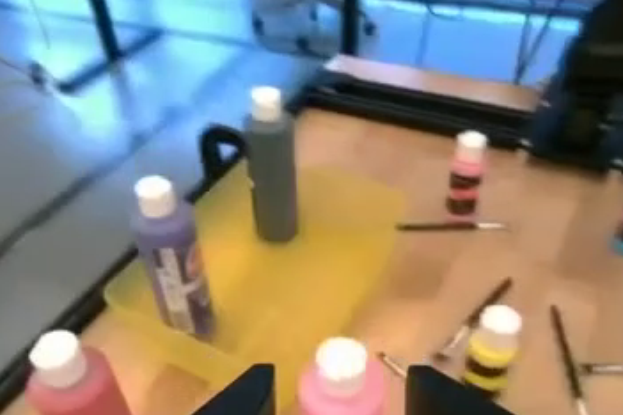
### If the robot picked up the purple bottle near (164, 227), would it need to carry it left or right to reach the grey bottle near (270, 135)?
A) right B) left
A

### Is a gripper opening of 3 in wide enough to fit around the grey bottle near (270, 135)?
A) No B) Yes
B

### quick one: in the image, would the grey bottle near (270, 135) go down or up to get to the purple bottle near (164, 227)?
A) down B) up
A

